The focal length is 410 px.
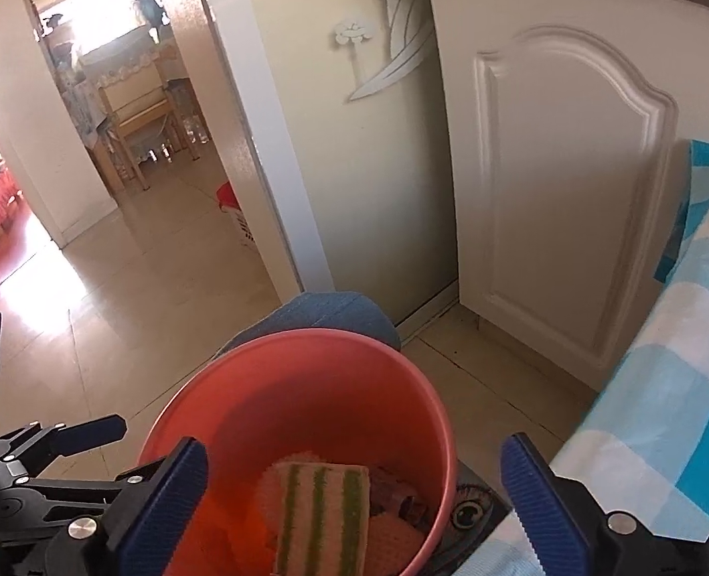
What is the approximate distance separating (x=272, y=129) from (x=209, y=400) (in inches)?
13.93

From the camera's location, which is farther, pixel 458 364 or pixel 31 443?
pixel 458 364

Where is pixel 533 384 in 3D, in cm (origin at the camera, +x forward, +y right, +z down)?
(77.8, 37.1, 19.2)

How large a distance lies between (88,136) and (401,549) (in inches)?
99.18

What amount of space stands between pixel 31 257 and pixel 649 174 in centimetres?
293.2

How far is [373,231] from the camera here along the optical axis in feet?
2.44

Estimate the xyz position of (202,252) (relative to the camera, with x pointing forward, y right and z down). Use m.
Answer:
(1.463, -0.563, -0.141)

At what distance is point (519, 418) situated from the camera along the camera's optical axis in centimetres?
73.4

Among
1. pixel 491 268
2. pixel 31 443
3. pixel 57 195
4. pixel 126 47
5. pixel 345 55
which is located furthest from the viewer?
pixel 57 195

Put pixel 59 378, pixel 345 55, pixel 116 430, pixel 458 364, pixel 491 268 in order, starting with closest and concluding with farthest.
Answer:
pixel 116 430 → pixel 345 55 → pixel 491 268 → pixel 458 364 → pixel 59 378

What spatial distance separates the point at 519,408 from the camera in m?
0.75

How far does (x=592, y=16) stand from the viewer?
318mm

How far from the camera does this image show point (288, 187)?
1.818ft

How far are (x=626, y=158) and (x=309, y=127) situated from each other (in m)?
0.43

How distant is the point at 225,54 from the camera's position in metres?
0.41

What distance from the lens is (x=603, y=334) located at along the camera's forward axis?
22.09 inches

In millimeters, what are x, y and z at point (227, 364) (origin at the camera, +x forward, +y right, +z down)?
(300, -97, 56)

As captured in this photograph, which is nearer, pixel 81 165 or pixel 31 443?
pixel 31 443

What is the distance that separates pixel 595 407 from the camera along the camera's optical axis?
0.492 ft

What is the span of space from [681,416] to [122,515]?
0.19 m

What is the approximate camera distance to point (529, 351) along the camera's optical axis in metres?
0.79

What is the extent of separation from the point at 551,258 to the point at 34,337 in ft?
6.11

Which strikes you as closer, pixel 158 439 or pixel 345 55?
pixel 158 439
